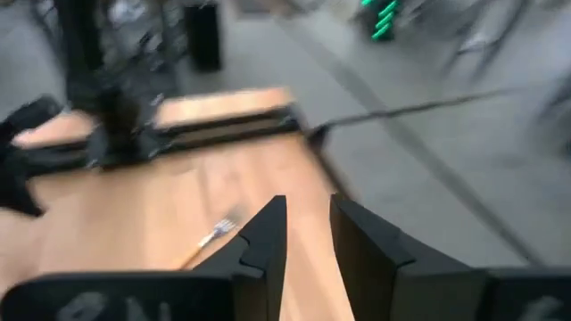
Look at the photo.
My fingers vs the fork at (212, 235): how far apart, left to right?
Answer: Compared with the fingertips, the fork at (212, 235) sits off to the side by 0.126 m left.
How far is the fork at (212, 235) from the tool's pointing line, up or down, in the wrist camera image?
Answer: In the wrist view, the vertical jog that puts the tool tip in line with the fork at (212, 235) is 0.221 m down.
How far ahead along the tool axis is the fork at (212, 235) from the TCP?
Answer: Measured along the approach axis, the fingertips are short of the fork at (212, 235) by 0.298 m.
